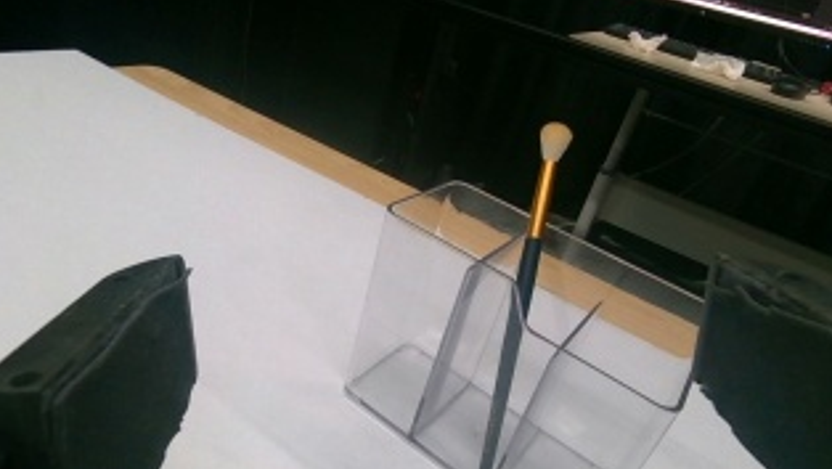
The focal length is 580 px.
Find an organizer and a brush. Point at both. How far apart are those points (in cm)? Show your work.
Organizer: at (605, 332), depth ≈ 25.5 cm
Brush: at (555, 133), depth ≈ 25.2 cm
Offset across the image ≈ 9.1 cm
Depth offset = 25.5 - 25.2 = 0.3 cm
Distance = √(offset across the image² + depth offset²) = √(9.1² + 0.3²) = 9.1 cm
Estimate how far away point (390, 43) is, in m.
1.584
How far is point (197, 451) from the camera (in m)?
0.236
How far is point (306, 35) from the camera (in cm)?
151.8
